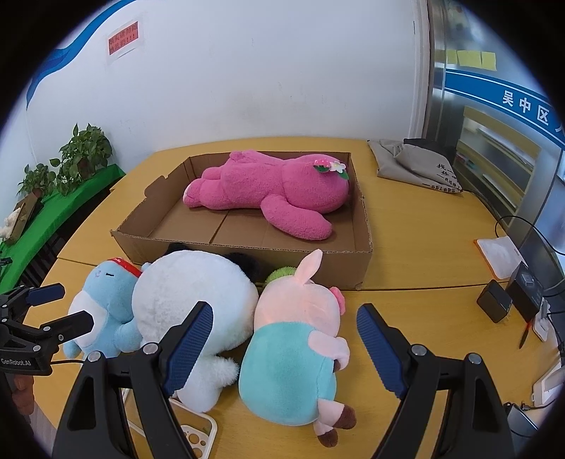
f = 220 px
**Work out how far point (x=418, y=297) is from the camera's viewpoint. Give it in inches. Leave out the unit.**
11.4

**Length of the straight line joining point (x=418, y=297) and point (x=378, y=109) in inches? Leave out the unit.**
32.9

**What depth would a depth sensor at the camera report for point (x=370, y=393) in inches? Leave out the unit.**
7.9

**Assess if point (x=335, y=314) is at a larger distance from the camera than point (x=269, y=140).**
no

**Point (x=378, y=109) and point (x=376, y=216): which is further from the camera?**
point (x=378, y=109)

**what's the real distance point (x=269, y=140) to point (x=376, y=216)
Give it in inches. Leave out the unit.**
24.7

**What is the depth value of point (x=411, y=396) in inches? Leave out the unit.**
1.9

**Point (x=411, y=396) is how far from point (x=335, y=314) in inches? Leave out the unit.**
6.4

